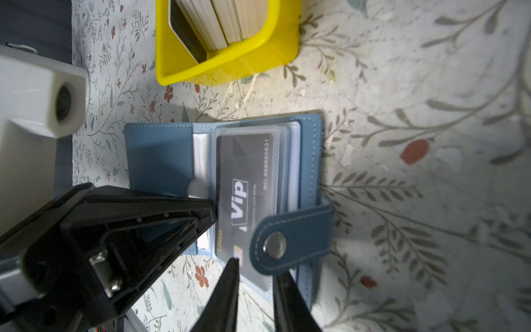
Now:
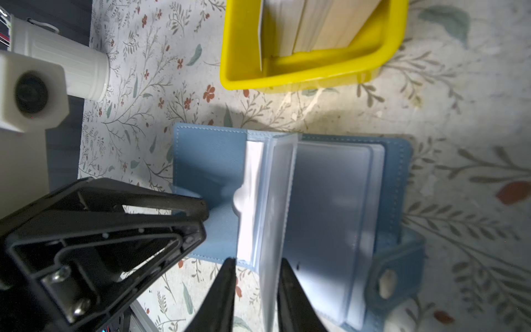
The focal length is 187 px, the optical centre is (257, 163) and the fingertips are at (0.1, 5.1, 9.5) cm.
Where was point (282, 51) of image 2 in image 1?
[217, 43]
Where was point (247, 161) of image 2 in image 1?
[195, 153]
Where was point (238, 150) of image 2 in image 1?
[186, 144]
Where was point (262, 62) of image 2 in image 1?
[198, 55]
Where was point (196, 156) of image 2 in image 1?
[149, 154]
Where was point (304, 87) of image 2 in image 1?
[242, 75]
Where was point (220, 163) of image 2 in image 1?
[171, 158]
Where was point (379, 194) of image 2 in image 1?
[298, 169]
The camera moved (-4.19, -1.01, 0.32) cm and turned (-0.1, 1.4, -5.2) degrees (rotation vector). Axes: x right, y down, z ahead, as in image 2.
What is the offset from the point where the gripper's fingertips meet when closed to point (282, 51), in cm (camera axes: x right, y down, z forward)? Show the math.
In image 1: (217, 43)
Lens distortion: small
Without the rotation = (217, 43) rotated by (0.1, -1.4, 5.2) degrees = (223, 39)
Parallax in x = 223 - 282 = -59 px
Pixels from centre = 223 - 257 = -34 px
Depth = (focal length * move right - pixels from centre * move ahead) / parallax = (187 * (-4.19) - (-34) * 0.32) / (-59) = (-783.53 - (-10.88)) / (-59) = -772.65 / (-59) = 13.1 cm
Right of the camera ≈ 1.7 cm
Down from the camera ≈ -7.3 cm
Offset = (right, down, depth) - fingertips = (1.7, -7.3, 13.1) - (0.1, 5.1, 9.5) = (1.6, -12.4, 3.6) cm
Between the fingers? no
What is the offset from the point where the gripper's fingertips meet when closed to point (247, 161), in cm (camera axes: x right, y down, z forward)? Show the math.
In image 1: (195, 153)
Lens distortion: small
Without the rotation = (195, 153) rotated by (0.1, -1.4, 5.2) degrees = (191, 147)
Parallax in x = 191 - 247 = -56 px
Pixels from centre = 191 - 257 = -66 px
Depth = (focal length * move right - pixels from centre * move ahead) / parallax = (187 * (-4.19) - (-66) * 0.32) / (-56) = (-783.53 - (-21.12)) / (-56) = -762.41 / (-56) = 13.6 cm
Right of the camera = (x - centre x) * depth / focal length = (247 - 257) * 13.6 / 187 = -0.7 cm
Down from the camera = (y - centre y) * depth / focal length = (161 - 163) * 13.6 / 187 = -0.1 cm
Offset = (right, down, depth) - fingertips = (-0.7, -0.1, 13.6) - (0.1, 5.1, 9.5) = (-0.8, -5.2, 4.1) cm
Between the fingers? no
